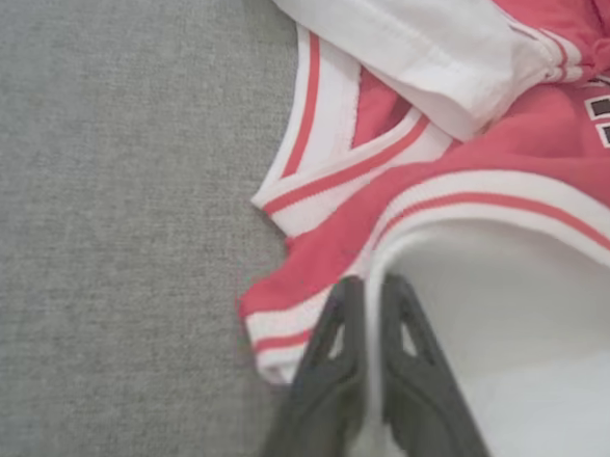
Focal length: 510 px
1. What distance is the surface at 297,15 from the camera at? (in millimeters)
188 mm.
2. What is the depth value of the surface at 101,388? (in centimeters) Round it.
11 cm.
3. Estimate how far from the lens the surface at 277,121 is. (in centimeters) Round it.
16 cm.
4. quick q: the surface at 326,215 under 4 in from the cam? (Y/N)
N.
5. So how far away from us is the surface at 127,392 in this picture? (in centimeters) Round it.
11 cm.
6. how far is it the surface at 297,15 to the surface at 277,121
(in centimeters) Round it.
5 cm.
